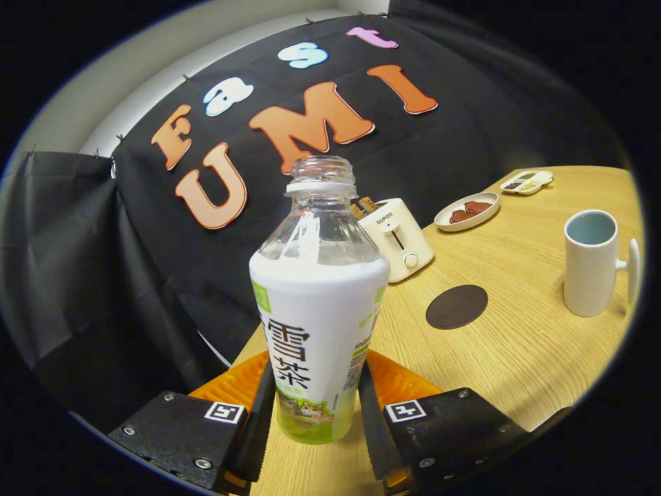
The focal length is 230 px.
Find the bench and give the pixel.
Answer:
[531, 357]

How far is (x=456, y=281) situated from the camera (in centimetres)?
33.4

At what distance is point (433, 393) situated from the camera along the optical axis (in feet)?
0.252

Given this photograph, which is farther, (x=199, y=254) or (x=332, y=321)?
(x=199, y=254)

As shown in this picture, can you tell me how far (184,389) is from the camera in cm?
51.1

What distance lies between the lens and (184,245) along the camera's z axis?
758 mm

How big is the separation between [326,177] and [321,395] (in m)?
0.117

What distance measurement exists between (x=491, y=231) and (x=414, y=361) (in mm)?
359

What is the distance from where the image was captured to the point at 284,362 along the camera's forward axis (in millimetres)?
89

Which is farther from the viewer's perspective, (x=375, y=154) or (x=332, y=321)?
(x=375, y=154)

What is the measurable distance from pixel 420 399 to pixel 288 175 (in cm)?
71.8

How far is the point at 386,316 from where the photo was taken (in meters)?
0.345

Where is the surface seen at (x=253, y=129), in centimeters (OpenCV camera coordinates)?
(-25.6, -47.2, 64.6)

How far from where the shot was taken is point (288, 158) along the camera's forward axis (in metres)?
0.661

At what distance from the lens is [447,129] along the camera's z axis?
61.3 centimetres

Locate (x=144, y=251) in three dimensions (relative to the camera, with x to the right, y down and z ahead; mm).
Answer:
(-779, 5, 712)

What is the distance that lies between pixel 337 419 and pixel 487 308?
0.797ft
